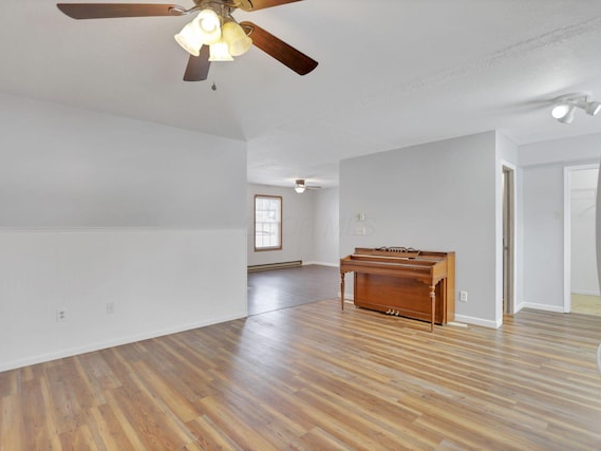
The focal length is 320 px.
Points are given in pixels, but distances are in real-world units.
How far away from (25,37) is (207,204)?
228cm

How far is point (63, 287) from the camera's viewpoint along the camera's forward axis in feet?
9.99

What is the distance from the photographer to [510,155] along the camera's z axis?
4187 millimetres

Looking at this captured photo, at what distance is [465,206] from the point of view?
3905mm

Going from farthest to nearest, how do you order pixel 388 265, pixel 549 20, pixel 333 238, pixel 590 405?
pixel 333 238 → pixel 388 265 → pixel 590 405 → pixel 549 20

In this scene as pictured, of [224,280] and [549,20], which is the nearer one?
[549,20]

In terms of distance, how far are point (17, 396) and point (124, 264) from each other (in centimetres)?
133

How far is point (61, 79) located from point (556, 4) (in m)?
3.30

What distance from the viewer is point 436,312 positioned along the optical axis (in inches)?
154

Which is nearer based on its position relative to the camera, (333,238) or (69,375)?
(69,375)

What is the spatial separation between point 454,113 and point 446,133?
71 cm

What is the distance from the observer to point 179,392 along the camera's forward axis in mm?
2369

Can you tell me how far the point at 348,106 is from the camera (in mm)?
3052

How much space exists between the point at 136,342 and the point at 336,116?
10.4 ft

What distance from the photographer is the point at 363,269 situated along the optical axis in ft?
13.8

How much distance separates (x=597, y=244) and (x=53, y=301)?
3943 millimetres

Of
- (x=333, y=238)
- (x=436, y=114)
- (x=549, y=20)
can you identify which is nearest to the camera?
(x=549, y=20)

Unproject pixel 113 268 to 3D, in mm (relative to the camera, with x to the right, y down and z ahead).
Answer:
(-1902, 443, 3322)

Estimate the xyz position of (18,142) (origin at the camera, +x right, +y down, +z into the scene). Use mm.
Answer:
(-2445, -724, 2850)

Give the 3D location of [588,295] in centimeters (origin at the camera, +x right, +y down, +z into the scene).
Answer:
(483, 117, 524)

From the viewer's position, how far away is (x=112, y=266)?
332 cm

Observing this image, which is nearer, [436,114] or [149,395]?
[149,395]

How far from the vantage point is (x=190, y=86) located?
8.72ft
